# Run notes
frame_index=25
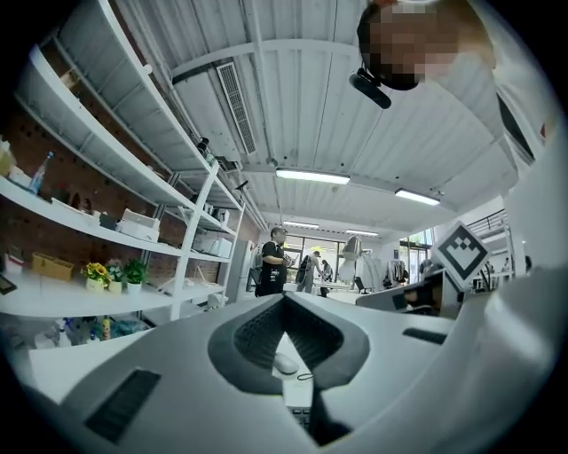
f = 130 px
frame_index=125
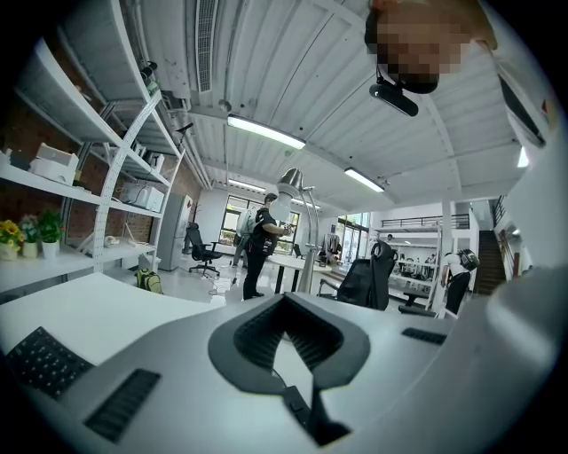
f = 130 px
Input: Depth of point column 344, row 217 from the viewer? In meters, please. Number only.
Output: 4.59
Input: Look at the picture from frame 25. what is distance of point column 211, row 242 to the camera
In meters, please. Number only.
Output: 1.59
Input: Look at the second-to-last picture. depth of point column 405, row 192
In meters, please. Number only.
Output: 1.88
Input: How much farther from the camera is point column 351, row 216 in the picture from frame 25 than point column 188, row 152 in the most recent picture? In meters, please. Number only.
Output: 1.82
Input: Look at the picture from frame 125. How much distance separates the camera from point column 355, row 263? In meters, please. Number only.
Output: 1.13
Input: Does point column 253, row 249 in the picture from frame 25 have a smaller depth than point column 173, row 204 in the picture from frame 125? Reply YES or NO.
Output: NO
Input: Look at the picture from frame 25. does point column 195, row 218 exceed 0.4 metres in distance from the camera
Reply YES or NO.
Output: YES
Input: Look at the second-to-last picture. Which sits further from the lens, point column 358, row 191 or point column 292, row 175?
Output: point column 358, row 191
